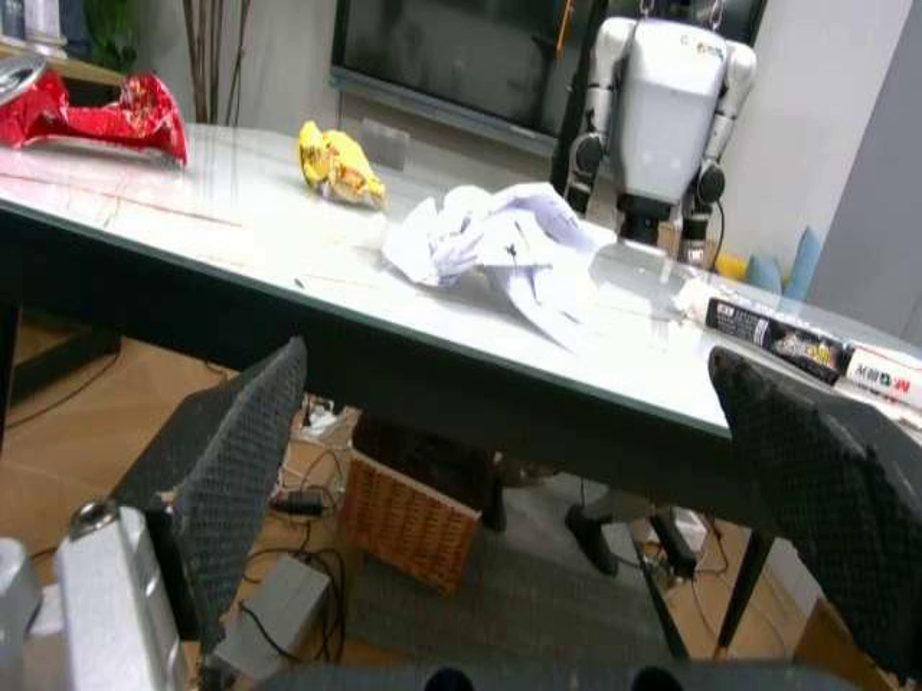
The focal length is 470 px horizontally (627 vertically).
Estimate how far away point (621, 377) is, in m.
0.26
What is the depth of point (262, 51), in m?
2.47
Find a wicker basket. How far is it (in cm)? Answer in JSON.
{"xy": [395, 517], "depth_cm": 105.0}
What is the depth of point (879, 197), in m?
1.56
